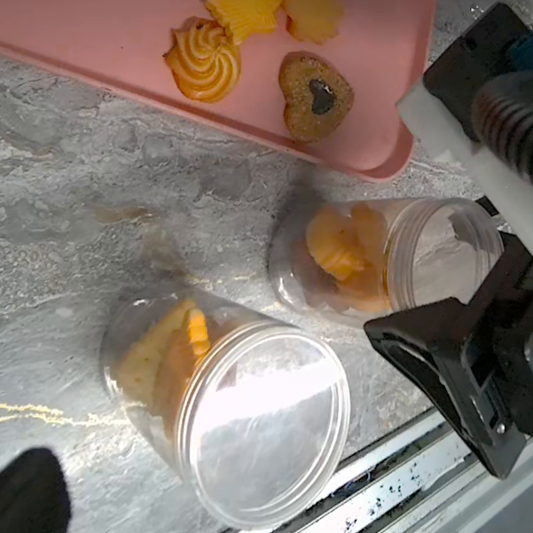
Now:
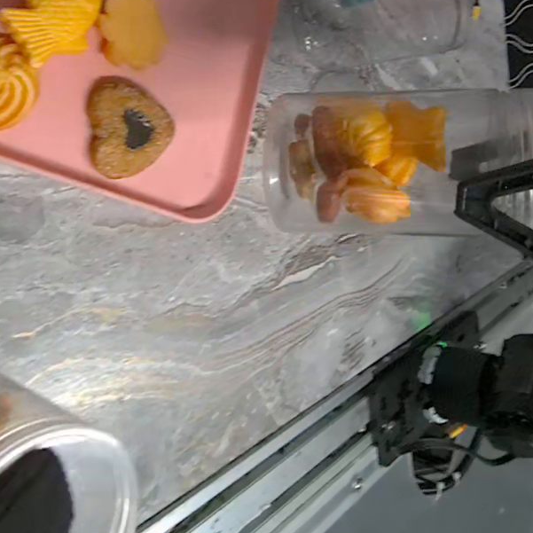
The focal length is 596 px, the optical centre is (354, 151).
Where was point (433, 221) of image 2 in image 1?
moved
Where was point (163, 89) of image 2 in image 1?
[341, 60]
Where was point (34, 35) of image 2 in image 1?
[234, 17]
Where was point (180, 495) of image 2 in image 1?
[380, 436]
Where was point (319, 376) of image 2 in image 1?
hidden
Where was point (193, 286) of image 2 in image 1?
hidden
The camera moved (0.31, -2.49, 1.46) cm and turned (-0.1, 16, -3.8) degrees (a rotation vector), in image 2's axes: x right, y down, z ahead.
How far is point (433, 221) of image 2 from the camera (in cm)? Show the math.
In image 1: it moved, so can't triangulate
Depth by eye ≈ 27.8 cm
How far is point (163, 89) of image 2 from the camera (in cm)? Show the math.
In image 1: (341, 60)
Lens distortion: small, but non-square pixels can throw off triangulation
Depth by eye ≈ 34.8 cm
